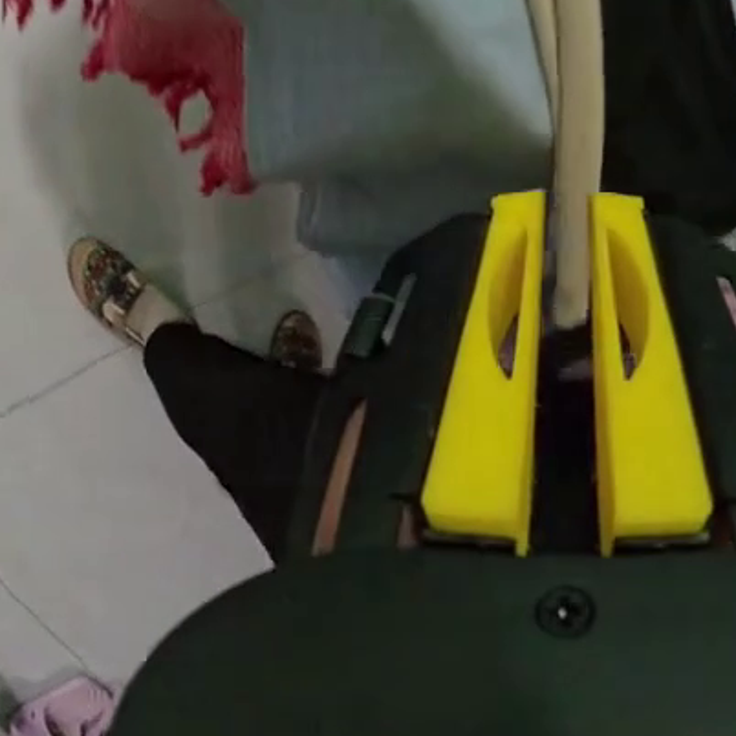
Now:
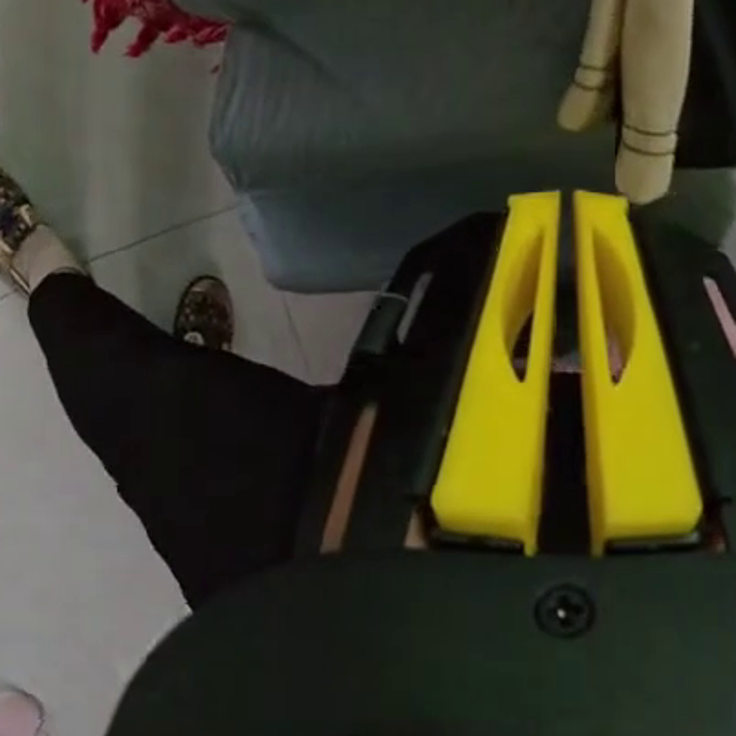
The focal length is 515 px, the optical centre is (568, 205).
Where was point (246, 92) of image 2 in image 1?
[325, 209]
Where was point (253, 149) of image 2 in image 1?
[335, 246]
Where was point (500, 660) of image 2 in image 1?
on the gripper
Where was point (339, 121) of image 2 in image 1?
[400, 233]
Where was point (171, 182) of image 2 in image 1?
[255, 234]
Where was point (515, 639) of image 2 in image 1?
on the gripper
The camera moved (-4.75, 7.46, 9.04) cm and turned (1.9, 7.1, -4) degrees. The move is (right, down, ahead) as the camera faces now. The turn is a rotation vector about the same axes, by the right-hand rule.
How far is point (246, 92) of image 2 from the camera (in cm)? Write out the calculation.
Same point in image 1: (325, 209)
Lens distortion: too large to triangulate
Depth by eye ≈ 29.5 cm
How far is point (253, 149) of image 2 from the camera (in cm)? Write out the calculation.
Same point in image 1: (335, 246)
Lens distortion: too large to triangulate
Depth by eye ≈ 32.4 cm
